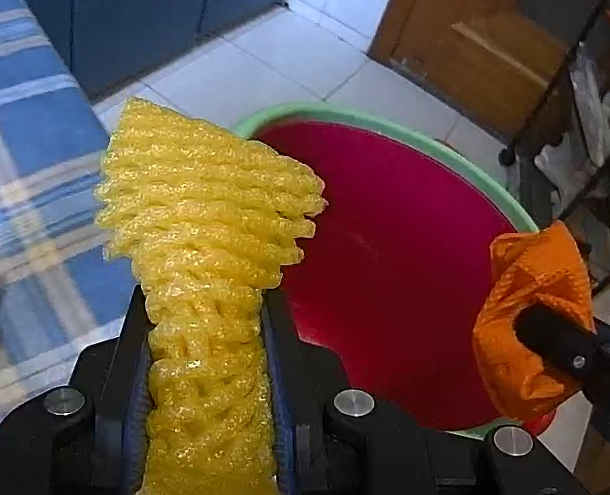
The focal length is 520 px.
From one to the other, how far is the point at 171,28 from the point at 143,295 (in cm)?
108.1

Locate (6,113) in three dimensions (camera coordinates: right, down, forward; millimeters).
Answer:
(-158, -68, 237)

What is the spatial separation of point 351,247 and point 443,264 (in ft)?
0.268

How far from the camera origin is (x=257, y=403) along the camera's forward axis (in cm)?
9.7

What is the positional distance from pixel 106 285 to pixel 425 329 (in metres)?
0.307

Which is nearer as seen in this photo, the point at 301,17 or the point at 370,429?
the point at 370,429

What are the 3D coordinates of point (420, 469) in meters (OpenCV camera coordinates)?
(0.018, 0.032, 0.070)

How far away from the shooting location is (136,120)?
11.2 cm

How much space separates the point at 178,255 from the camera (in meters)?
0.100

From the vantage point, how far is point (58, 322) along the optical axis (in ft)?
0.626

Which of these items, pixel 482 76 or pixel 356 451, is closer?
pixel 356 451

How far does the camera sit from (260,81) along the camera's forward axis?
119.6 centimetres

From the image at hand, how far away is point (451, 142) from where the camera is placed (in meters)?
1.284

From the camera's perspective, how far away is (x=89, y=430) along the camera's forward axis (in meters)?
0.076

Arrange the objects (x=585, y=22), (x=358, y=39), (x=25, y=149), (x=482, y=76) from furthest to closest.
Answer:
(x=358, y=39)
(x=482, y=76)
(x=585, y=22)
(x=25, y=149)

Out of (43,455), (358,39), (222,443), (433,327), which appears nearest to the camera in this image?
(43,455)

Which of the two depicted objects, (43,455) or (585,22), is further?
(585,22)

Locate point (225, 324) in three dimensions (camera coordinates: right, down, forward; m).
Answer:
(-0.015, 0.015, 0.097)

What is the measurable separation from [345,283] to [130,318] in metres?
0.386

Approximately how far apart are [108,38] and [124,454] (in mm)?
972

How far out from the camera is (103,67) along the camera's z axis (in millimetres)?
920

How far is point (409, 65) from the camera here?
1.364m

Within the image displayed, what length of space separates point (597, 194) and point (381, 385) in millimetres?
841
